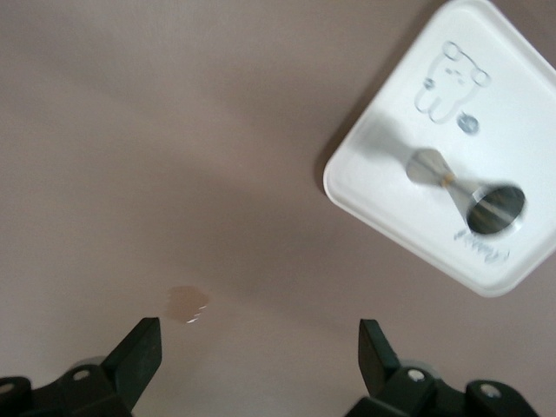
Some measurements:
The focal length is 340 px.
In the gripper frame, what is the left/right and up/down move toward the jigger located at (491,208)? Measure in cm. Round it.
17 to the right; 6 up
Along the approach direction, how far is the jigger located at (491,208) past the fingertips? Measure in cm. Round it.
10
